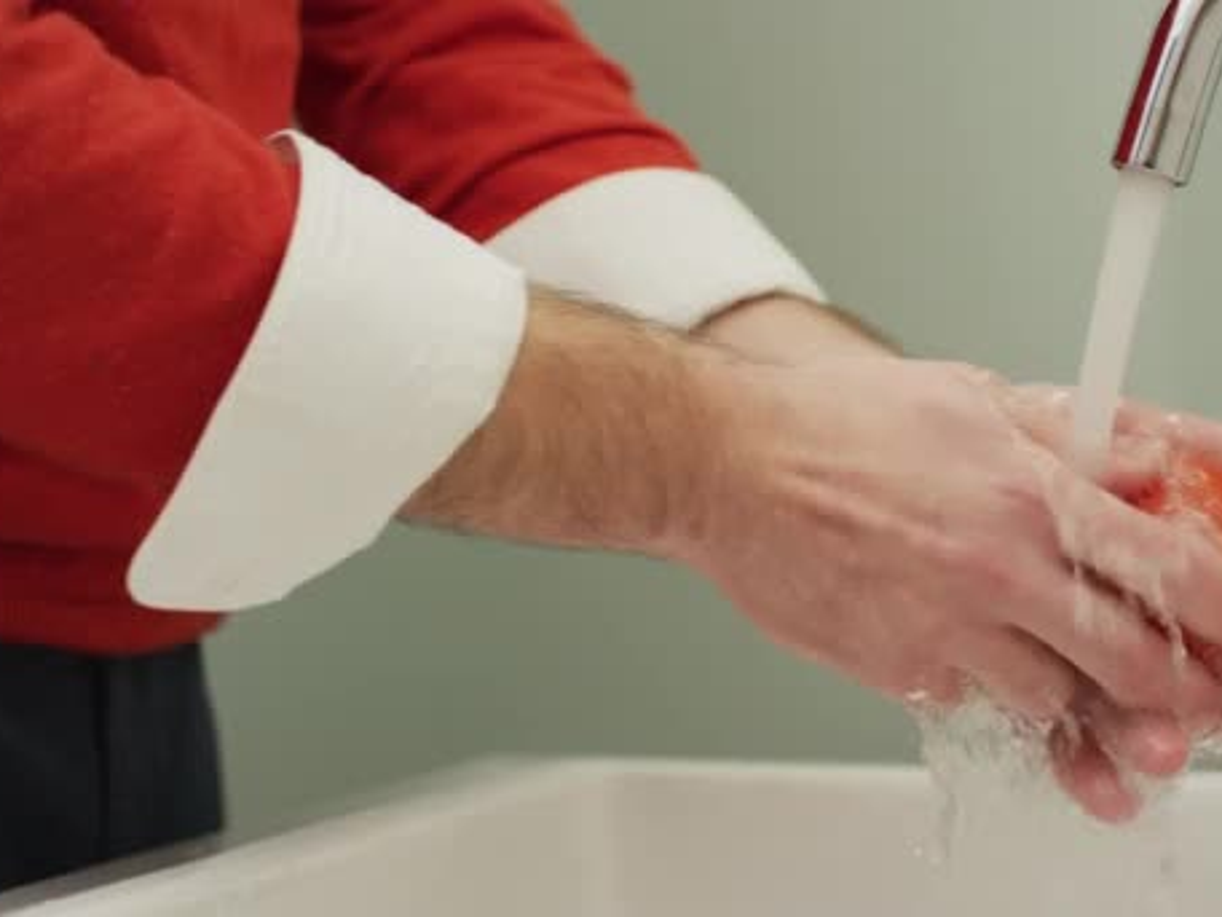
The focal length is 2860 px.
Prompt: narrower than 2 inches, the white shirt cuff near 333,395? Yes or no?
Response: No.

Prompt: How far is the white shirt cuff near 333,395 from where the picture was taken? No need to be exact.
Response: ~32 inches.

